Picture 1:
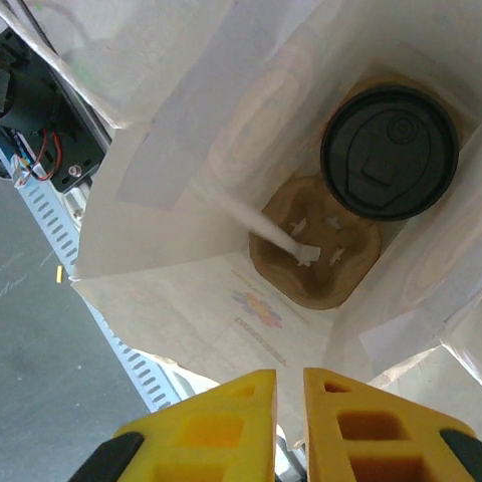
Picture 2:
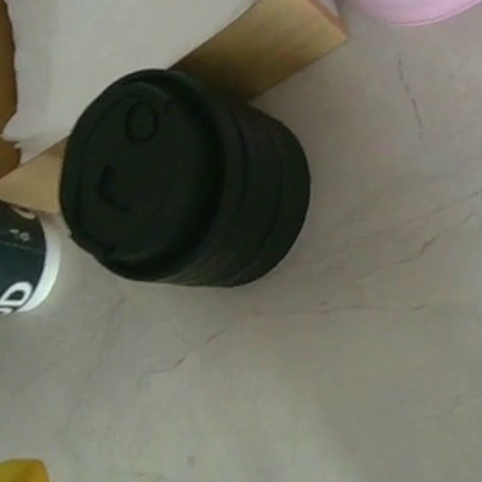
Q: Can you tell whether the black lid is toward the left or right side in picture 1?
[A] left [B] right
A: B
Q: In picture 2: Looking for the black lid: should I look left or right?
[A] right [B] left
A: B
